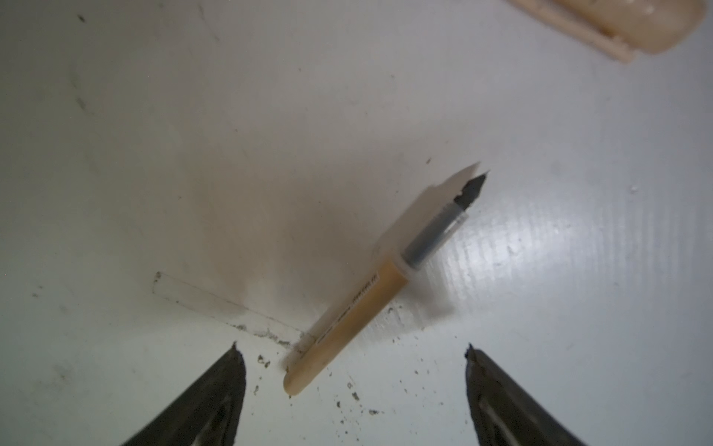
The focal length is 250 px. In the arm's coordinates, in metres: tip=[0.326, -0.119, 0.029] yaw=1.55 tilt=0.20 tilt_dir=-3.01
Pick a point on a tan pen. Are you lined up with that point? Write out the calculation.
Tan pen: at (358, 305)
Where the gripper would land: (354, 340)
Gap right in the picture ≈ 0.002 m
Gap up in the picture ≈ 0.016 m
Picture right, in the arm's axes = (cos(yaw), sin(yaw)) = (cos(1.55), sin(1.55)) = (0.021, 1.000)
Picture up, in the arm's axes = (-sin(yaw), cos(yaw)) = (-1.000, 0.021)
Move = gap right × picture right + gap up × picture up = 0.002 × (0.021, 1.000) + 0.016 × (-1.000, 0.021) = (-0.016, 0.002) m
Goal = tip + move = (0.326, -0.119) + (-0.016, 0.002) = (0.310, -0.117) m
Distance to move = √((-0.016)² + 0.002²) = 0.016 m
Lined up (within 0.02 m)? 0.016 < 0.02, so yes
